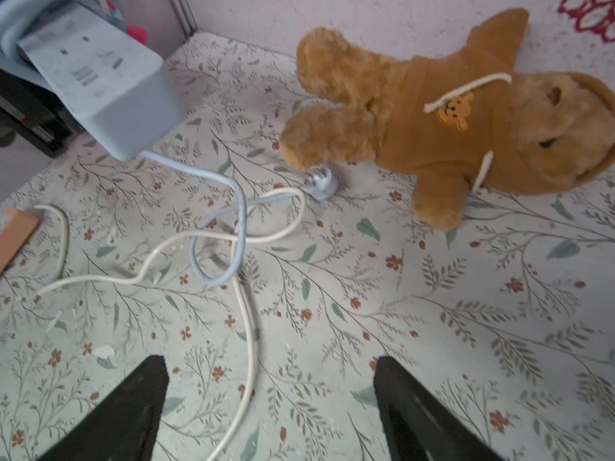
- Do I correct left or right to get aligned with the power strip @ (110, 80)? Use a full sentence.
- From the hand's current position, the power strip @ (110, 80) is to the left.
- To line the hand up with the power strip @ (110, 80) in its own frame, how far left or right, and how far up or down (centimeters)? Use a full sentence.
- To center the power strip @ (110, 80) on the tool axis, the gripper moves 7.2 centimeters left and 9.0 centimeters up.
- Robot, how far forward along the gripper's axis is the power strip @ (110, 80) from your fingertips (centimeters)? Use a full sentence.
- Along the tool axis, the power strip @ (110, 80) sits beyond the tool tip by 6.5 centimeters.
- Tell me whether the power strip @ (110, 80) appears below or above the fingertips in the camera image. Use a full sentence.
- In the camera image, the power strip @ (110, 80) is above the fingertips.
